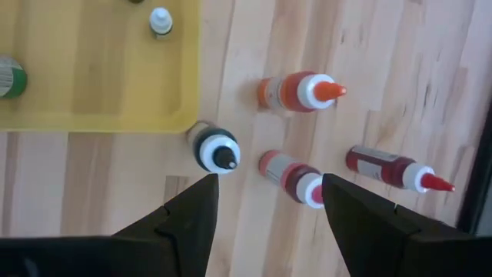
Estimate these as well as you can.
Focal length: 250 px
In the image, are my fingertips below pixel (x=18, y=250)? No
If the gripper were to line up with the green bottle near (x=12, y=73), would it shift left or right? Left
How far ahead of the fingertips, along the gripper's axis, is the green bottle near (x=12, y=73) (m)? Around 0.100 m
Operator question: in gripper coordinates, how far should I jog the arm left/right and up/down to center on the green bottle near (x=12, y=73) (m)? Left 0.191 m and up 0.037 m
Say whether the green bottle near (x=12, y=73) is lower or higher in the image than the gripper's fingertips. Higher
